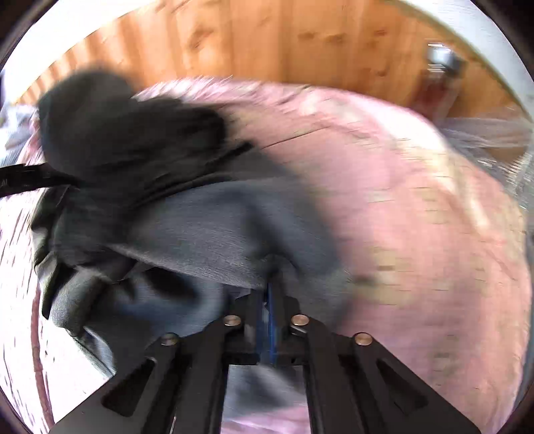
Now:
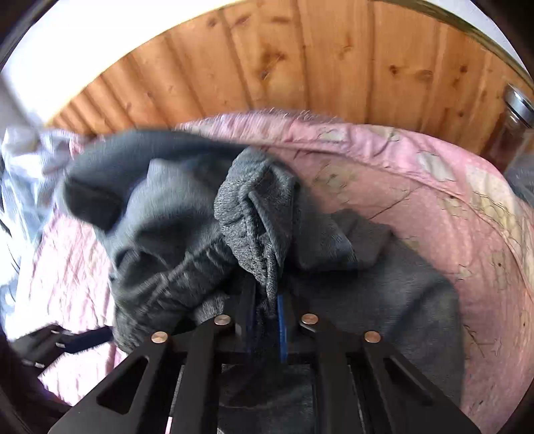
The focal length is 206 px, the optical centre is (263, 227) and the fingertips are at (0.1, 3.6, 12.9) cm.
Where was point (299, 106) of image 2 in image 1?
[223, 72]
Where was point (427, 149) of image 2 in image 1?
[339, 98]
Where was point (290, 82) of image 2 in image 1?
[216, 52]
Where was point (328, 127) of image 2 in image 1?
[241, 84]
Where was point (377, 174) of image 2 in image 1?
[280, 117]
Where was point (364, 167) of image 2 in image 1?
[267, 111]
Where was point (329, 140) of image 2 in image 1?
[238, 92]
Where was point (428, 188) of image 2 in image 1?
[334, 128]
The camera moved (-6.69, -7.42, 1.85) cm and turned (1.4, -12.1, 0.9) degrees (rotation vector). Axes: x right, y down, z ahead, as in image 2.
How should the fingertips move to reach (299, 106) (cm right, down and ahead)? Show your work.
Same point in image 1: (223, 72)
Lens distortion: too large to triangulate
Depth by eye ≈ 27.3 cm
Right of the camera ≈ 5.4 cm
Down from the camera ≈ -18.5 cm
Offset = (right, down, depth) − fingertips = (5.4, -18.5, 27.3) − (0.1, 3.6, 12.9) = (5.3, -22.1, 14.4) cm
Between the fingers? no
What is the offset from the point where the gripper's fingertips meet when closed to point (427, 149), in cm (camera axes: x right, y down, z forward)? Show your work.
Same point in image 1: (339, 98)
Lens distortion: too large to triangulate
Depth by eye ≈ 19.6 cm
Right of the camera ≈ 22.0 cm
Down from the camera ≈ -10.6 cm
Offset = (right, down, depth) − fingertips = (22.0, -10.6, 19.6) − (0.1, 3.6, 12.9) = (21.9, -14.2, 6.7) cm
Between the fingers? no
